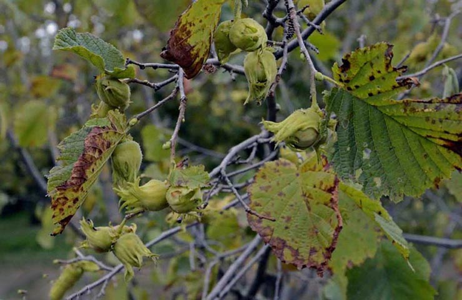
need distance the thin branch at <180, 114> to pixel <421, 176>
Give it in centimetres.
14.2
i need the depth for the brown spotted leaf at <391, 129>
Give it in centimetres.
40.9
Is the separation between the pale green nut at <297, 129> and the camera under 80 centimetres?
Yes.
